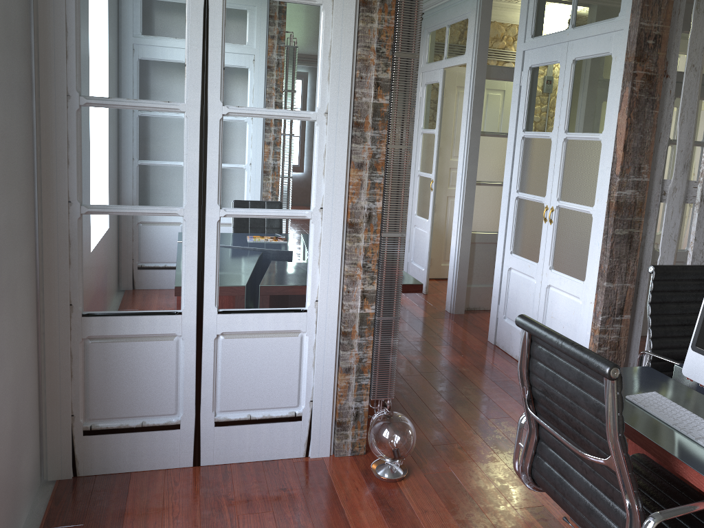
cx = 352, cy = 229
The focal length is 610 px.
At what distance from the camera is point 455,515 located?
2.52 meters

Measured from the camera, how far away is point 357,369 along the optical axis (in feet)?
9.39

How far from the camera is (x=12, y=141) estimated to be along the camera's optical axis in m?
2.08

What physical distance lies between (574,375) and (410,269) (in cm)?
477

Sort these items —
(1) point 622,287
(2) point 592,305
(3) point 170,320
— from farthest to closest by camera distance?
(2) point 592,305
(1) point 622,287
(3) point 170,320

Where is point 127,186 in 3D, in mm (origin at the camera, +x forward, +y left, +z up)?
(2498, 921, 178)

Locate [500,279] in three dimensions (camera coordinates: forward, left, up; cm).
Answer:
(458, -112, -37)

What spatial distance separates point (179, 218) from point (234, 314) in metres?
0.48

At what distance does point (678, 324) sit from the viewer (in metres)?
2.77

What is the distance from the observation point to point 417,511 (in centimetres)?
253

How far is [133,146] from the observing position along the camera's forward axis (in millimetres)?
2477

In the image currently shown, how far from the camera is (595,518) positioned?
66.2 inches

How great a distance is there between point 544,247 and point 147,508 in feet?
9.24

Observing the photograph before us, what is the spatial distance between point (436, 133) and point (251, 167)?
137 inches

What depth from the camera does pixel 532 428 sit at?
6.39 feet

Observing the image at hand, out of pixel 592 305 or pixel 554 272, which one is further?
pixel 554 272

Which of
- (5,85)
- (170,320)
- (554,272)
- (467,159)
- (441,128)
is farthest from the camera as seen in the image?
(441,128)

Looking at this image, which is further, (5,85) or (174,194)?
(174,194)

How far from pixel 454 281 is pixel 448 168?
1595 mm

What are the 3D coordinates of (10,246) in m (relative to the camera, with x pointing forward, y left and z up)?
(2.08, 1.17, -0.06)

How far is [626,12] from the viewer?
330 cm

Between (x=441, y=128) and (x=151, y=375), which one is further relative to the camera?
(x=441, y=128)

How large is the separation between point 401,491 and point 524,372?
3.64ft
